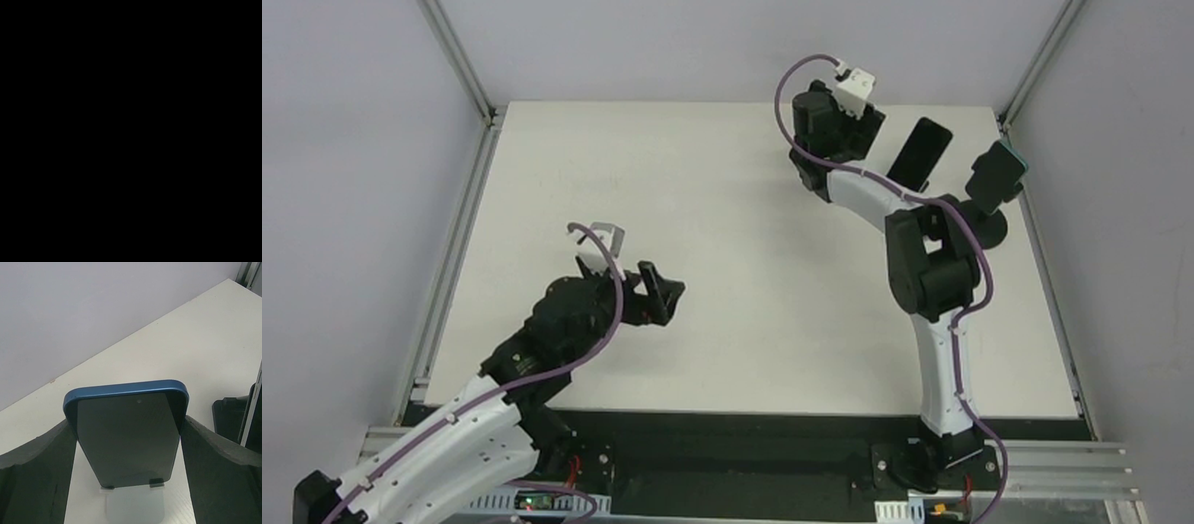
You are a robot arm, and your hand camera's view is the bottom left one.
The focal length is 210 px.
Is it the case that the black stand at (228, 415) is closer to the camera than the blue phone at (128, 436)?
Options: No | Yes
No
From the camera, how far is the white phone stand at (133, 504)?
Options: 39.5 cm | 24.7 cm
24.7 cm
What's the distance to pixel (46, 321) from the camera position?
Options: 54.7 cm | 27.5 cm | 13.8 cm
27.5 cm
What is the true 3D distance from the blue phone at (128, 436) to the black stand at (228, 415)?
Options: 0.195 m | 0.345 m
0.195 m
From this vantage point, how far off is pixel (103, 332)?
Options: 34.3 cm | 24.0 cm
34.3 cm
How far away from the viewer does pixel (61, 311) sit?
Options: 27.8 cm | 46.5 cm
27.8 cm
